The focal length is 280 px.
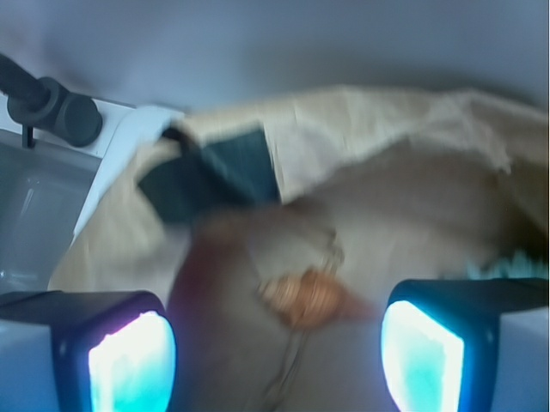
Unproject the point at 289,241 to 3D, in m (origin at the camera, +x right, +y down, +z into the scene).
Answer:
(0.018, 0.020, 0.180)

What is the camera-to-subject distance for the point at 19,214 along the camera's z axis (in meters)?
0.29

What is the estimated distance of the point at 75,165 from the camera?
0.23 m

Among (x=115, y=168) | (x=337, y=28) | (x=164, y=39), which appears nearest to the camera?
(x=337, y=28)

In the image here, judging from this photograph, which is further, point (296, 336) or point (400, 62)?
point (296, 336)

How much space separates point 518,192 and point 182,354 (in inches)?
7.93

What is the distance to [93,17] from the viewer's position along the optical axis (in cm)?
14.8

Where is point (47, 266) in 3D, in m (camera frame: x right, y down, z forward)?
(-0.222, 0.059, 0.280)

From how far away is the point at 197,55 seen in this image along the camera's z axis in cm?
15.8

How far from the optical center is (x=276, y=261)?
17.8 centimetres

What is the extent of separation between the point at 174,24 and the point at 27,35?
4.59 inches

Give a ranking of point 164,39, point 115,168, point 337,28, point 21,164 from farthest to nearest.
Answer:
point 21,164 → point 115,168 → point 164,39 → point 337,28

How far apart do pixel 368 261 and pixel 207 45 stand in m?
0.16

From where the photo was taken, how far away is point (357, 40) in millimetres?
125

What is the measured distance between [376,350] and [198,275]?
120mm

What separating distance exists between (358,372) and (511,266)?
10.6 cm

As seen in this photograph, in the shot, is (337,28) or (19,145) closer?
(337,28)

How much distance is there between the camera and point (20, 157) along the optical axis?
262 mm

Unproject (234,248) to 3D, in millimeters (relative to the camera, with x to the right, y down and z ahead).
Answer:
(-17, 25, 182)

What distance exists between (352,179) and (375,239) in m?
0.04

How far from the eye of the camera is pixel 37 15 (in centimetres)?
15.2

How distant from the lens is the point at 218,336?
0.17 metres

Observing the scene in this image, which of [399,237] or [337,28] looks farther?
[399,237]
